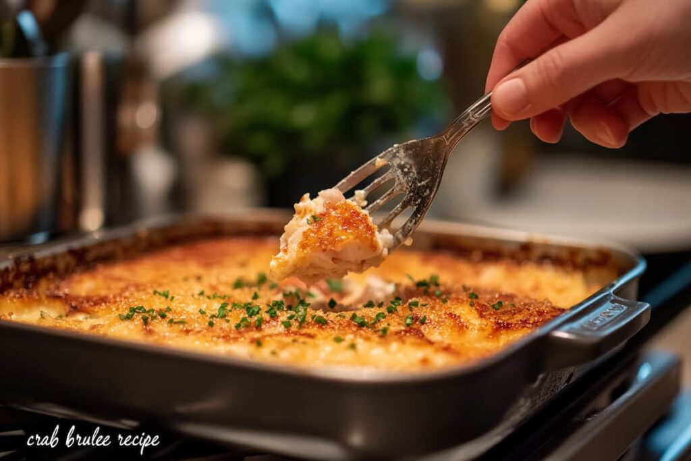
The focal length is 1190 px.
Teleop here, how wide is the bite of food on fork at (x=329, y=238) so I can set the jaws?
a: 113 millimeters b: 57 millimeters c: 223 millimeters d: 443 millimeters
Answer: b: 57 millimeters
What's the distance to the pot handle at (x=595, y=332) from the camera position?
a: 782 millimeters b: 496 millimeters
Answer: b: 496 millimeters
